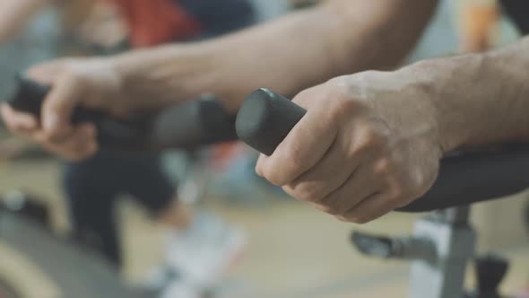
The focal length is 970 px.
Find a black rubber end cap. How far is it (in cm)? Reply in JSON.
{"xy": [266, 119], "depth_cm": 53.6}
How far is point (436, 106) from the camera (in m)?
0.589
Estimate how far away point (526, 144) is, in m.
0.624
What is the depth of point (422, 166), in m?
0.571
